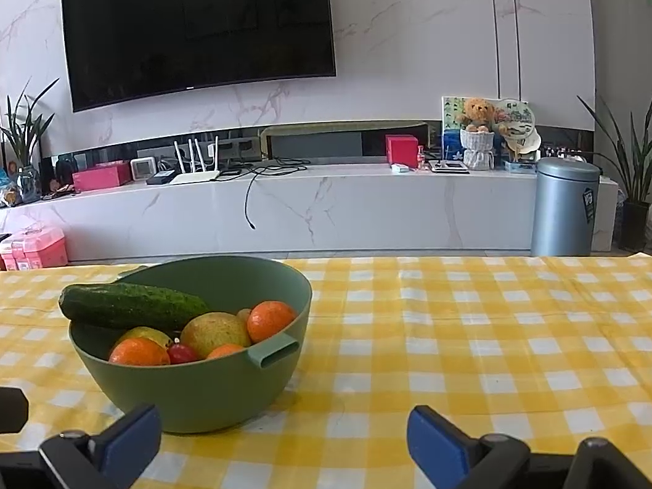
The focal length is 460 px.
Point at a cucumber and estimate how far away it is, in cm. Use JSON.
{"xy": [119, 304], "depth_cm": 35.8}
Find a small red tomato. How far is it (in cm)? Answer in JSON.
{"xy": [180, 349], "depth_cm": 34.5}
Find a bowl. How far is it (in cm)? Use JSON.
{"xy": [215, 393], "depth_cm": 29.5}
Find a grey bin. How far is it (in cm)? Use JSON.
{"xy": [567, 185], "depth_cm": 133.6}
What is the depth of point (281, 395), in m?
0.37
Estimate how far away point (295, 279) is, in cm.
39.4
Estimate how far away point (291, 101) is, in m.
1.83
